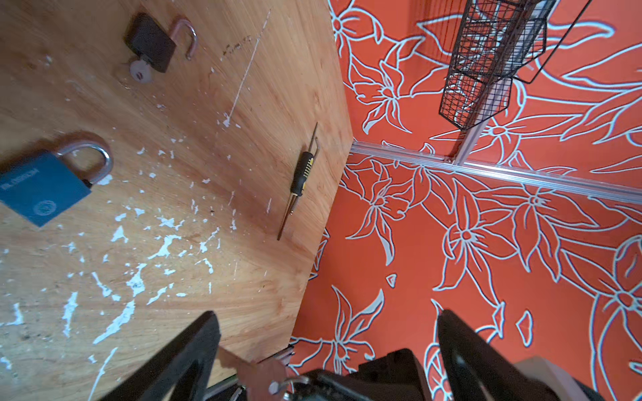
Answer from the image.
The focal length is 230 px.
Would turning the camera right swing it away from or toward the dark padlock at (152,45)?
(A) toward
(B) away from
Answer: B
Which side edge of the image, left or right, would the dark padlock reach if pushed sideways along the longest route out?
(A) right
(B) left
Answer: A
